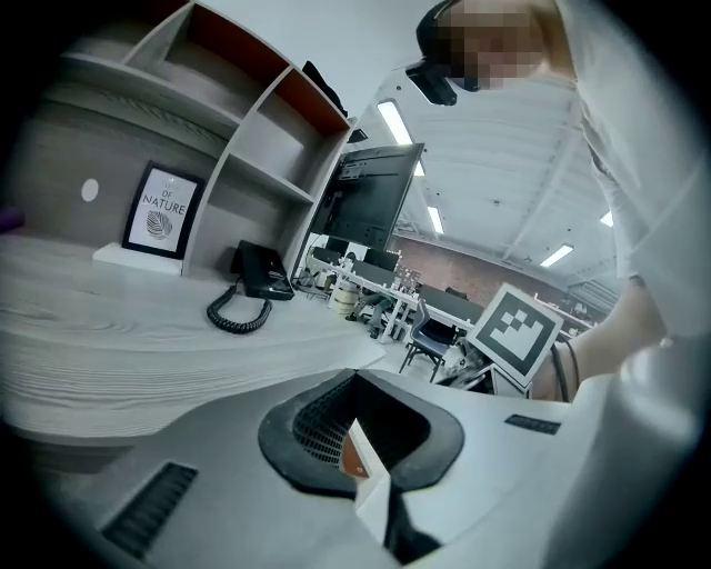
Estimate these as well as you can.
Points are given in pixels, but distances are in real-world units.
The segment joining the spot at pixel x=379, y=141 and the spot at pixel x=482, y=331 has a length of ten feet.
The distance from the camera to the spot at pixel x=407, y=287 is eight feet.
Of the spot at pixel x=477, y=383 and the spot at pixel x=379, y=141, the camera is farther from the spot at pixel x=379, y=141.
